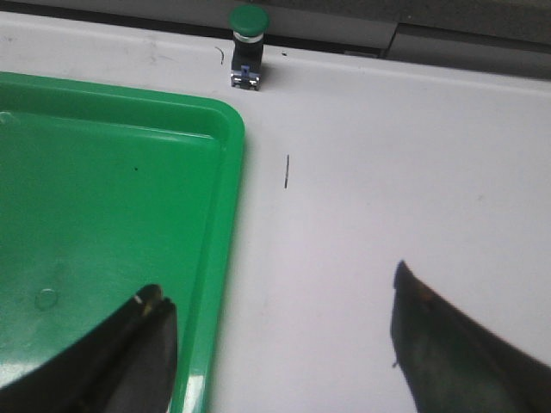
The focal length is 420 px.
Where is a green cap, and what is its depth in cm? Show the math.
Pixel: (250, 21)
Endpoints: (229, 20), (269, 20)
Apparent span = 269 - 229 = 40 px
Actual span ~ 3.6 cm
Distance from the camera = focal length * actual span / apparent span = 420 * 3.6 / 40 = 37.8 cm
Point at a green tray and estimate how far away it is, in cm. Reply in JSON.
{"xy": [119, 176], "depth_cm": 37.9}
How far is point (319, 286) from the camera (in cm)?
34.8
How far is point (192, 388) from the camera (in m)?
0.274
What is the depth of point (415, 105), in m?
0.460
